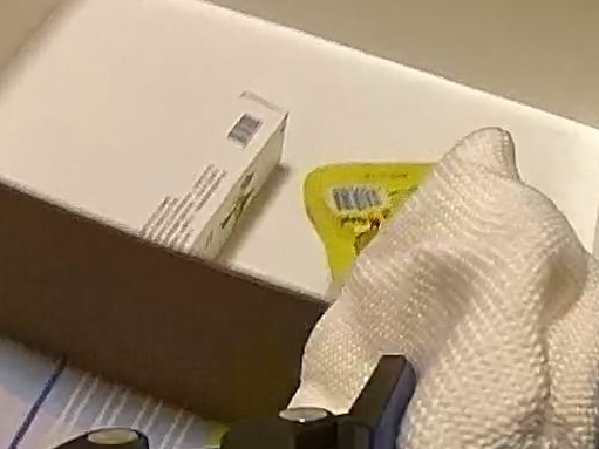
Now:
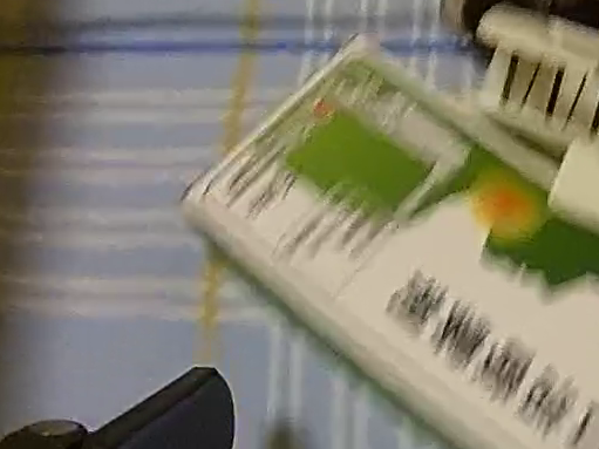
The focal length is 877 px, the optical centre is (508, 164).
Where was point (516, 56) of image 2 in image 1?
out of view
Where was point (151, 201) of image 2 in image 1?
out of view
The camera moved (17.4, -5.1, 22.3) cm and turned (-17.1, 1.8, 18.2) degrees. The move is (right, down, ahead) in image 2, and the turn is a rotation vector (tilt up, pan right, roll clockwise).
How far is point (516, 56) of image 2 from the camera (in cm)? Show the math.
Same point in image 1: out of view, so can't triangulate
Depth by eye ≈ 19.5 cm
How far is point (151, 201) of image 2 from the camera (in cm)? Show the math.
Same point in image 1: out of view, so can't triangulate
Depth by eye ≈ 20.2 cm
